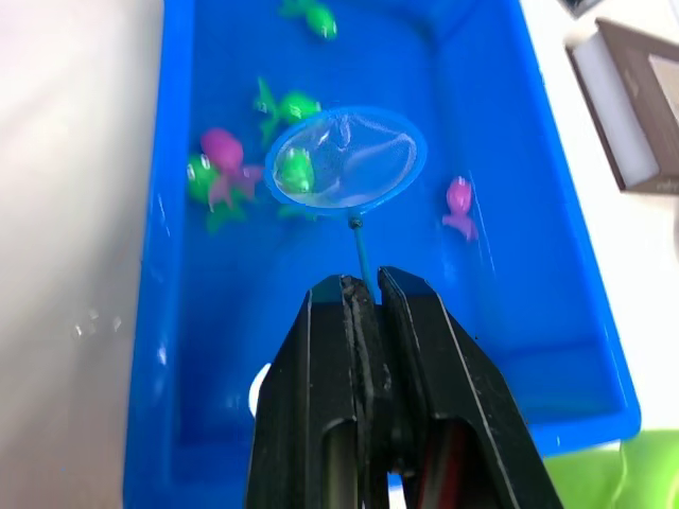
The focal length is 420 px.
distance camera to the green fish at <295, 175>	19 cm
